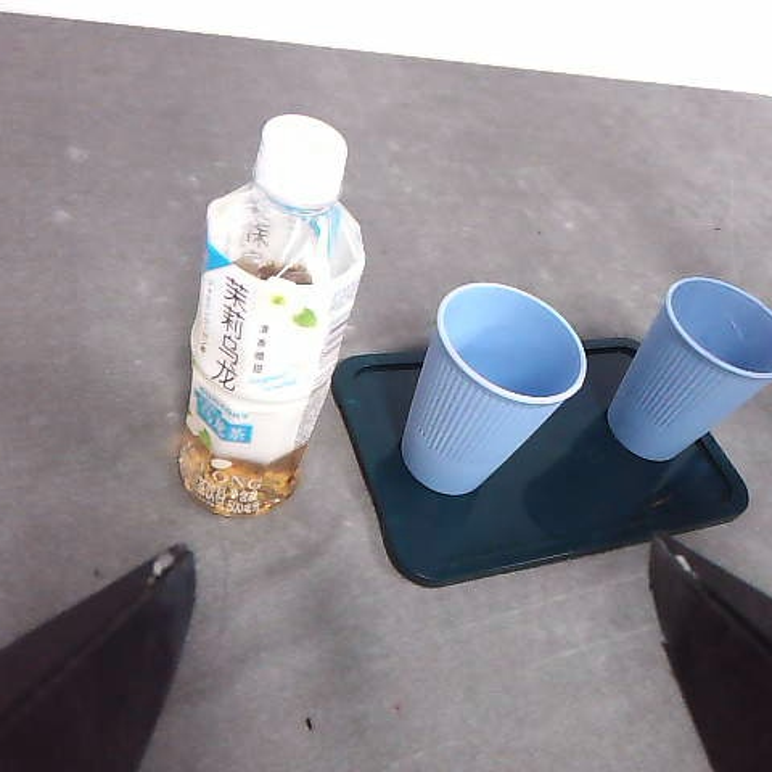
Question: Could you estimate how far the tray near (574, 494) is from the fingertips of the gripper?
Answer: Approximately 35 cm

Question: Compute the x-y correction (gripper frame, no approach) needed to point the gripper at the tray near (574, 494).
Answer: Right: 9 cm, down: 15 cm

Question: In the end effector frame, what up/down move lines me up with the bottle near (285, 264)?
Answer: Up: 2 cm

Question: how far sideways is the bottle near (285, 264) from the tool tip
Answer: Left: 5 cm

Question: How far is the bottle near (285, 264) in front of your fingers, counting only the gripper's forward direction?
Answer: Approximately 16 cm

